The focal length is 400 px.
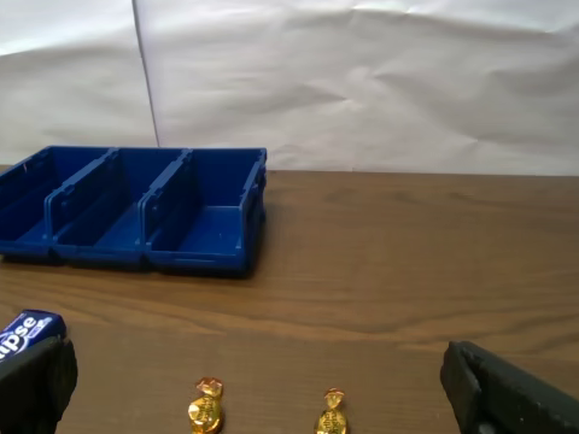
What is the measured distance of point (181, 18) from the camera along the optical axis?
0.519 m

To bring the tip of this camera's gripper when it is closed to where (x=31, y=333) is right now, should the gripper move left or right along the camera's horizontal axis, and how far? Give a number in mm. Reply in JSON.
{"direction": "left", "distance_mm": 195}

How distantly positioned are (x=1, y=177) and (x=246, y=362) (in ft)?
1.139

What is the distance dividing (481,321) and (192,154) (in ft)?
1.149

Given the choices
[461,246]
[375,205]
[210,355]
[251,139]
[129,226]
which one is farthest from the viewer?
[251,139]

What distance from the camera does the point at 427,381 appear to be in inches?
11.34

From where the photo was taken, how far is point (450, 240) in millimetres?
444

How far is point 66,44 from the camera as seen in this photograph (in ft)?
1.794

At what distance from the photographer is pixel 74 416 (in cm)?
26.0

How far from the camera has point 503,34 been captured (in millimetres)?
494

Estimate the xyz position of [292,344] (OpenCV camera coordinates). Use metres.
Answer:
(0.002, 0.103, 0.318)

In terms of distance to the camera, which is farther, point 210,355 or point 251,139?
point 251,139

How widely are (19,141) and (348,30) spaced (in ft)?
1.817

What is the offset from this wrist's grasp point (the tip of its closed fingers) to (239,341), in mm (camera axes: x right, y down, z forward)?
(-35, 71, 221)

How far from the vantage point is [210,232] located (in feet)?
1.513

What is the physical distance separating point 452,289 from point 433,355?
0.086 m

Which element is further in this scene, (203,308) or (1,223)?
(1,223)

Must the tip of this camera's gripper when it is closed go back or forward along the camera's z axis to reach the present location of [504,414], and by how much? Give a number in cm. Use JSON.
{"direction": "back", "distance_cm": 1.9}

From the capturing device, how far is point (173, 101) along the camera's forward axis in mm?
574

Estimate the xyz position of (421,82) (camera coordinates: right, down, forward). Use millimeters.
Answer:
(172, -176, 530)

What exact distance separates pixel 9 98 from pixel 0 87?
0.019 m

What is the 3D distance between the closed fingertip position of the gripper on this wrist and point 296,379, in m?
0.210

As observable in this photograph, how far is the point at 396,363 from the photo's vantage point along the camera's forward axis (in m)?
0.302

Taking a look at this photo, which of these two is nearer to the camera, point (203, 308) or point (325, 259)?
point (203, 308)

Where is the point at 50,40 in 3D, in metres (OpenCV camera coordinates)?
(-0.346, -0.256, 0.548)

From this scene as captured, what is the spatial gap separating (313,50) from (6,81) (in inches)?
18.70

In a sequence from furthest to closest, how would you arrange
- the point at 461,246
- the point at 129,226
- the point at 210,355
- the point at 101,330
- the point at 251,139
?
1. the point at 251,139
2. the point at 129,226
3. the point at 461,246
4. the point at 101,330
5. the point at 210,355
